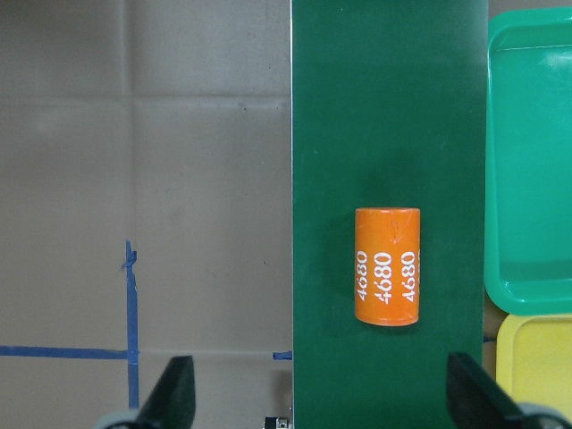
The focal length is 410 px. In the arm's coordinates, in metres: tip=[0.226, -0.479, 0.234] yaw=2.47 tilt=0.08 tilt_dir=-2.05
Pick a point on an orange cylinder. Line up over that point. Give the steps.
Orange cylinder: pixel (386, 265)
Spot straight below the gripper: (307, 287)
Offset right in the image: about 0.054 m
Offset up in the image: about 0.020 m
Image right, in the arm's axes = (cos(yaw), sin(yaw)) = (cos(2.47), sin(2.47)) = (-0.783, 0.622)
Image up, in the arm's axes = (-sin(yaw), cos(yaw)) = (-0.622, -0.783)
Move = offset right * image right + offset up * image up = 0.054 * (-0.783, 0.622) + 0.020 * (-0.622, -0.783) = (-0.055, 0.018) m
New position = tip + move = (0.226, -0.479) + (-0.055, 0.018) = (0.171, -0.461) m
Distance to move = sqrt((-0.055)^2 + 0.018^2) = 0.058 m
Lined up before the move (within 0.02 m)? 0.058 >= 0.02, so no
